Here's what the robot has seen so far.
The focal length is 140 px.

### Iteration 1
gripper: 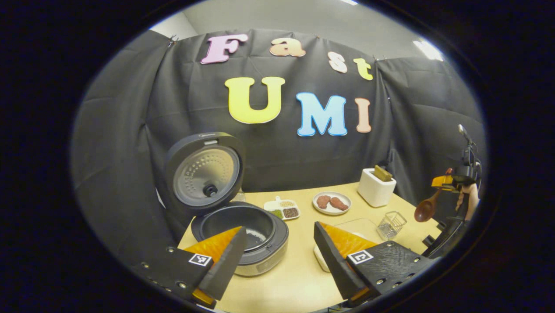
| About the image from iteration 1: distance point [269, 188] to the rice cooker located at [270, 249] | 624mm |
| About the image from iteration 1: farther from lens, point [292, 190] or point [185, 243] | Point [292, 190] |

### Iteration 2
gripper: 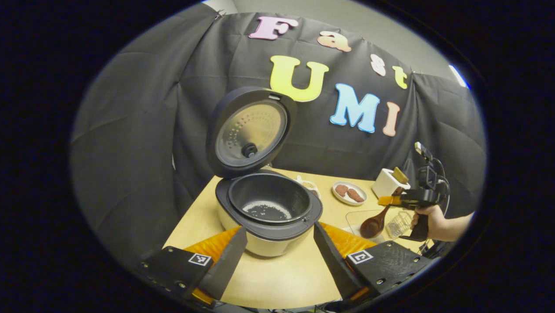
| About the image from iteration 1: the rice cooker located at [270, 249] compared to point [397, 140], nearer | The rice cooker located at [270, 249] |
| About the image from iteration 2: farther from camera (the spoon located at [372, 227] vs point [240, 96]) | The spoon located at [372, 227] |

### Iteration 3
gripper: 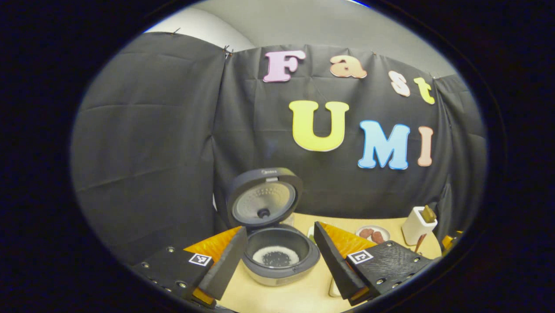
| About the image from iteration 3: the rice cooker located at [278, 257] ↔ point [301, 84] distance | 1006mm |
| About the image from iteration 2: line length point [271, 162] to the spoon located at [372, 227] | 677mm |
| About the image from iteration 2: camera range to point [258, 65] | 632mm |
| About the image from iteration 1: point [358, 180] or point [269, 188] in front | Point [269, 188] |
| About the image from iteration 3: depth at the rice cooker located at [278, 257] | 383mm |
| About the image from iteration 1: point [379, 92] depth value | 903mm |
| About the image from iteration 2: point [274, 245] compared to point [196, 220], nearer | Point [274, 245] |
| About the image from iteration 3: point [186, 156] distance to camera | 732mm |
